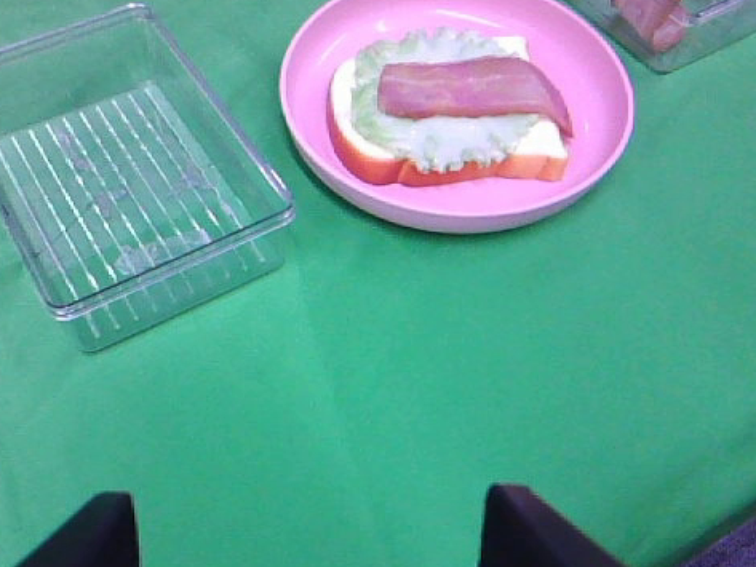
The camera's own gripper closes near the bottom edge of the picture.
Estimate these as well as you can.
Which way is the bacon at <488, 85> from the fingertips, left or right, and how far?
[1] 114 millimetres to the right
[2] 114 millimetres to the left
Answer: [1] 114 millimetres to the right
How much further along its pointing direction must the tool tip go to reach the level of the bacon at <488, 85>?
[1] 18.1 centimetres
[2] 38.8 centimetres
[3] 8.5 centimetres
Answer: [2] 38.8 centimetres
